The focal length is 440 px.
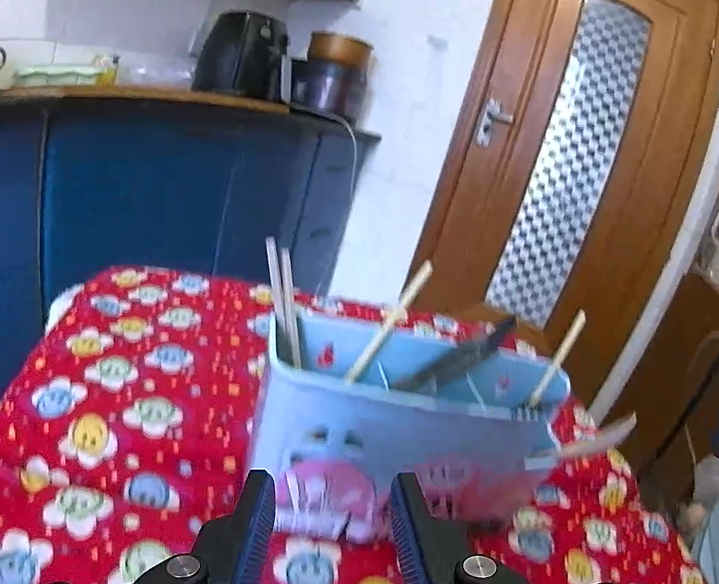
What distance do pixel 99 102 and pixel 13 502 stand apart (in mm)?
600

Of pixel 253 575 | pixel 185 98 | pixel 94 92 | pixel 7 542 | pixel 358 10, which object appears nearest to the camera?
pixel 253 575

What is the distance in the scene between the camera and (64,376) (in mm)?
267

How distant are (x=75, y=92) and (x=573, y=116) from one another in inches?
56.85

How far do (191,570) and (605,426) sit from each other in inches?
63.97

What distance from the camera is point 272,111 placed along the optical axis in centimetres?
92.7

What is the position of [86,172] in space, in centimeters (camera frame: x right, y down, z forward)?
(-42.4, -21.0, 58.1)

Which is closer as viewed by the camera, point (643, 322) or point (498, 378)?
point (498, 378)

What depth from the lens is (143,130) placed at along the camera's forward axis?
656mm

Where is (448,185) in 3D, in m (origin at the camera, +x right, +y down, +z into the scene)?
(0.322, -0.393, 1.534)

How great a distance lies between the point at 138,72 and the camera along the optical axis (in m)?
0.90

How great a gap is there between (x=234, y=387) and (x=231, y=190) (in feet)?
2.43

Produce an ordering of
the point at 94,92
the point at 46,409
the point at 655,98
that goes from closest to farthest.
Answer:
the point at 46,409
the point at 94,92
the point at 655,98

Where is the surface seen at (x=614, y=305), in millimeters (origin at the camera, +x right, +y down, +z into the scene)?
(926, 11, 1397)

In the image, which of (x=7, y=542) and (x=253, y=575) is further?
(x=7, y=542)

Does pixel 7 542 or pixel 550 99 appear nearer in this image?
pixel 7 542

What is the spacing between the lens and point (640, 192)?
127.3 centimetres

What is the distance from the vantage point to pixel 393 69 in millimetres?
1496

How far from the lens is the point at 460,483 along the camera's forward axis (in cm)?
21.9

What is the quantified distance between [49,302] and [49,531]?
22.26 inches

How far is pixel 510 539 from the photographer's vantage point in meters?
0.25

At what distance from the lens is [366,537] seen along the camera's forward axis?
0.23 metres

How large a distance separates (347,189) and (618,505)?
140.2cm
